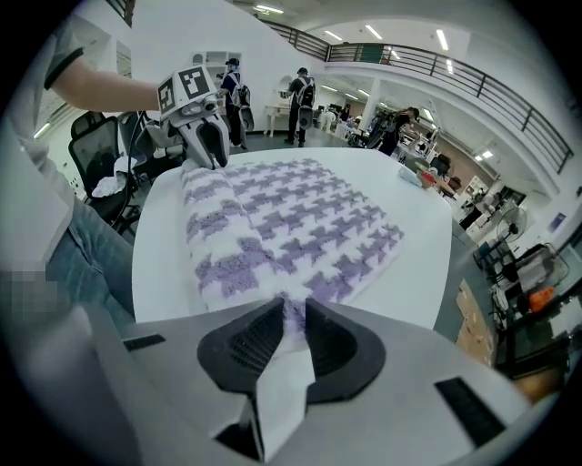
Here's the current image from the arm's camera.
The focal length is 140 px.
> Distance of the cloth at (x=300, y=215) from the lens?
22.7 cm
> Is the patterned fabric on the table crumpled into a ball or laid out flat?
Laid out flat
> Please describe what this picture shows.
The picture shows a wide-angle view of a purple and white patterned fabric on a white table, with one gripper in the foreground and another held by a person at the far left corner of the fabric, while other people stand in the large indoor workspace behind.
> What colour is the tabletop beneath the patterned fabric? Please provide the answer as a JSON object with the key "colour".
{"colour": "white"}
